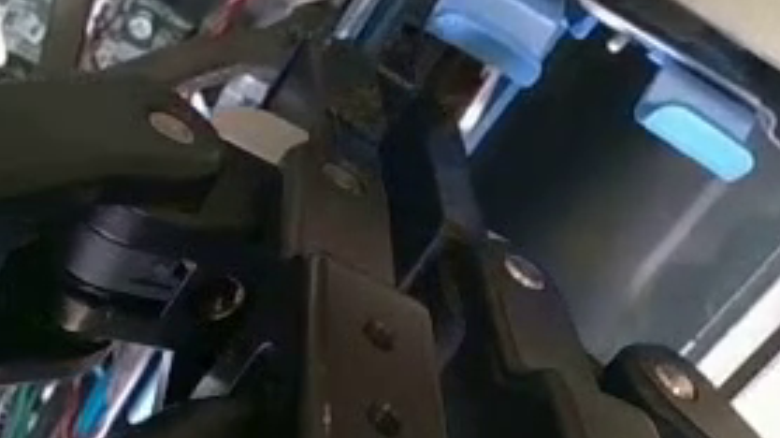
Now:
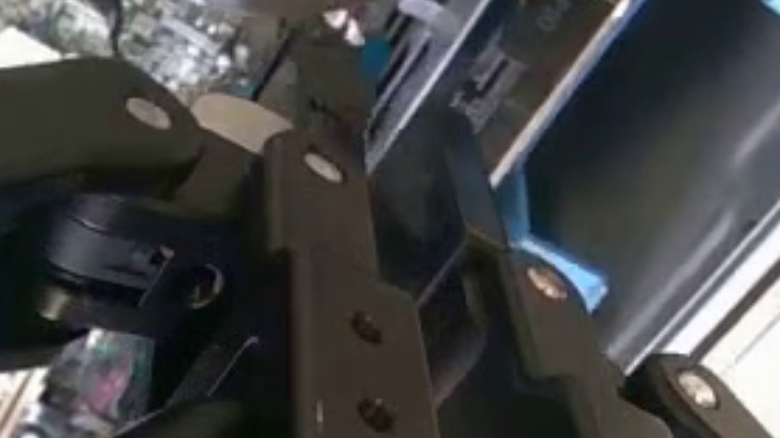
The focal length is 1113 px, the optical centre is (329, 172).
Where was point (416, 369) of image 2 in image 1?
on the gripper
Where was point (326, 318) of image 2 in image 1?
on the gripper
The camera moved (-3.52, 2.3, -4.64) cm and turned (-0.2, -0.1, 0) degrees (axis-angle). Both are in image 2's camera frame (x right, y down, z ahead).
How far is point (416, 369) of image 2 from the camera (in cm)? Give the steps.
Same point in image 1: it moves with the camera, so can't triangulate
Depth by eye ≈ 9.0 cm
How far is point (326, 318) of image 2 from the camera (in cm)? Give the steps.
Same point in image 1: it moves with the camera, so can't triangulate
Depth by eye ≈ 9.1 cm
